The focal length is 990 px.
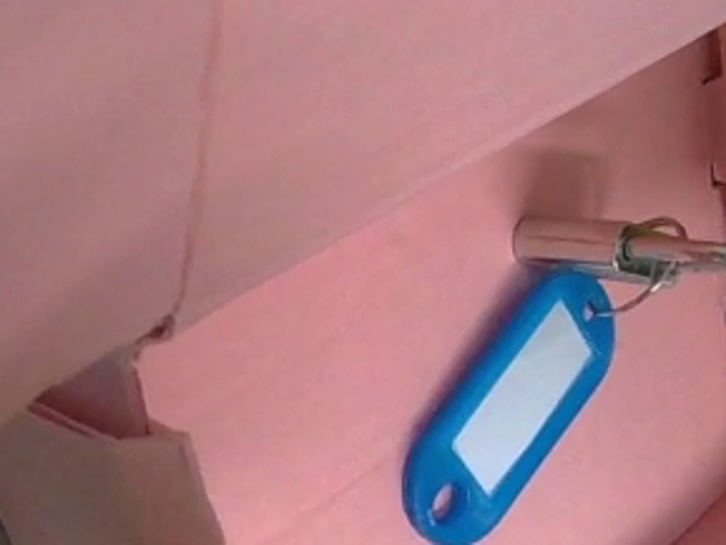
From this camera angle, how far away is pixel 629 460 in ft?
0.615

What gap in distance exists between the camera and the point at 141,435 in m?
0.070

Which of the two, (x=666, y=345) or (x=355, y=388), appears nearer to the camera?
(x=355, y=388)

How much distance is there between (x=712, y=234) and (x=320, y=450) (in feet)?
0.326

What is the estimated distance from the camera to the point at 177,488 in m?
0.069

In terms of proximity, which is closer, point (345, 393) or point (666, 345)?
point (345, 393)

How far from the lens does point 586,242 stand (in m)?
0.151

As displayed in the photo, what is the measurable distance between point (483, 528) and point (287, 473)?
0.126ft

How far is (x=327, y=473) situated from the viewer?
5.30 inches

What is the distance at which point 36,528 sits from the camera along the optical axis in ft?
0.304

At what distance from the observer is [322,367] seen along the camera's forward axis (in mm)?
132

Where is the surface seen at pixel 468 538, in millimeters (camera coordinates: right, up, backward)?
(16, -40, -151)

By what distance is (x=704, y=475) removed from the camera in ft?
0.681

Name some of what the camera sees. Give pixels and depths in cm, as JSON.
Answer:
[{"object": "white label", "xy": [511, 410], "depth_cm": 15.4}]

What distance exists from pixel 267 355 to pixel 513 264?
0.161ft

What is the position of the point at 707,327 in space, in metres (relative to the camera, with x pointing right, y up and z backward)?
(0.065, -0.011, -0.201)

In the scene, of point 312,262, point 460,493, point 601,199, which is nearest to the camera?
point 312,262

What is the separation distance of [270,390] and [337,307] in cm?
1.5
